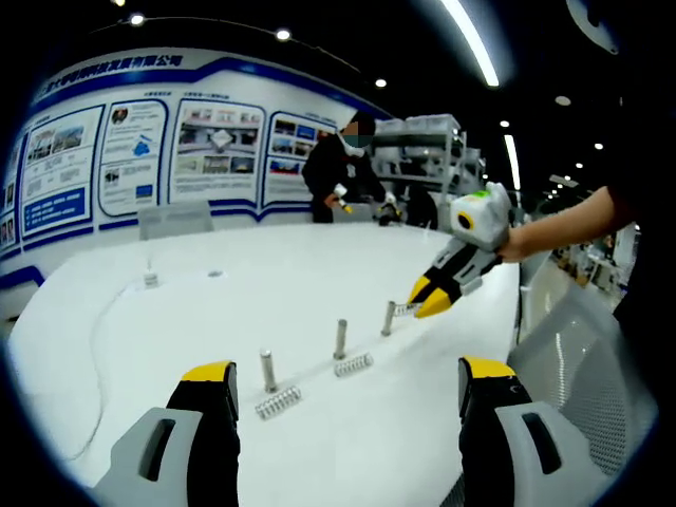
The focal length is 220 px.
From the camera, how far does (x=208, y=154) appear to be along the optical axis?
165.0 cm

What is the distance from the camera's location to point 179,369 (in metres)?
0.200

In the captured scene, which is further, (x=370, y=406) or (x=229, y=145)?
(x=229, y=145)

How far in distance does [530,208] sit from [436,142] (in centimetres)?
282.9

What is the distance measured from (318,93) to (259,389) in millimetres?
3001

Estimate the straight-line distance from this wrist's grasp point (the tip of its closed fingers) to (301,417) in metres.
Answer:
0.132

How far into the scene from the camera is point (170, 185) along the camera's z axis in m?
1.477

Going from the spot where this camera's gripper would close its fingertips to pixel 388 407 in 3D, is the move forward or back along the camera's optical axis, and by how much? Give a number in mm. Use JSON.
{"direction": "forward", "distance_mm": 89}

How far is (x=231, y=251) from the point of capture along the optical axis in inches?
26.61

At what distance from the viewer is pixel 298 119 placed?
218.3 centimetres

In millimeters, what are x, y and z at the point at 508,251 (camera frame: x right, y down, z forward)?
(229, -10, 254)

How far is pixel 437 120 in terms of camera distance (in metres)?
1.998

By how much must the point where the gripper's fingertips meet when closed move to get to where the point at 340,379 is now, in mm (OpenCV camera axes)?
(-9, 88, 128)

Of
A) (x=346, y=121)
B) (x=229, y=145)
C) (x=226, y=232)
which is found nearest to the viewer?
(x=226, y=232)

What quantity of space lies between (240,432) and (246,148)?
2343 millimetres

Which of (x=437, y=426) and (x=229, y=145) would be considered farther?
(x=229, y=145)

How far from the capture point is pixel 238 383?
0.686 ft

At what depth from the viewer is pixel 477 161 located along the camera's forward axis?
2.570 meters

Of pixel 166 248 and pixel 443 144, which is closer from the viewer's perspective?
pixel 166 248

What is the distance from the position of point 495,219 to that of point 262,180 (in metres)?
2.322

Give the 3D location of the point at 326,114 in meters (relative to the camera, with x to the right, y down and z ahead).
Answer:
(-0.228, -1.827, 2.415)

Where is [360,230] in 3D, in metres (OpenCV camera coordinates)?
(0.092, -0.162, 1.291)

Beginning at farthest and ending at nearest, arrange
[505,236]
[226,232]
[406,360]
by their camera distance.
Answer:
[226,232]
[406,360]
[505,236]

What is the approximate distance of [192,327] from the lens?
11.20 inches

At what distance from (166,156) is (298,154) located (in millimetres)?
1467

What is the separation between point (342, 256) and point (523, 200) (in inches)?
183.03

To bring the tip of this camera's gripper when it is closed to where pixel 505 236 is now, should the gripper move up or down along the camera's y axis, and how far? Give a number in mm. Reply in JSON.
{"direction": "up", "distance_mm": 89}
